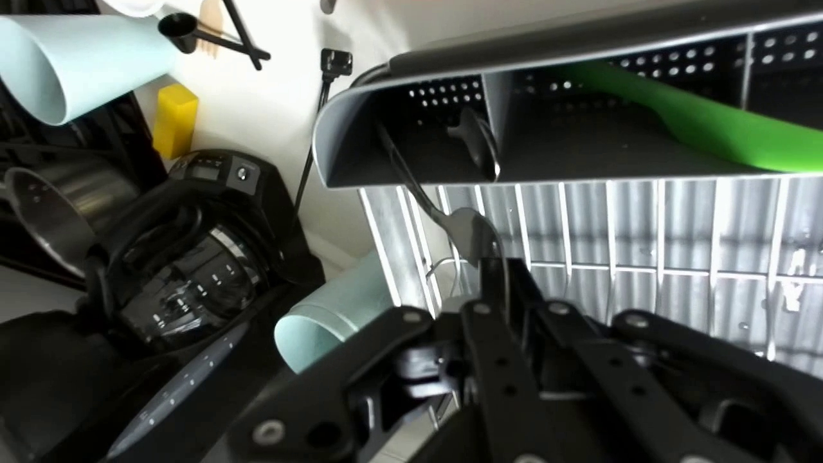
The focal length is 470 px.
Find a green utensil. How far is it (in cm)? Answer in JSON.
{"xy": [726, 125], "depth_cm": 19.1}
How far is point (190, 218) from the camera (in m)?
0.467
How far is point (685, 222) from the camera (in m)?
0.314
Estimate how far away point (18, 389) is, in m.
0.345
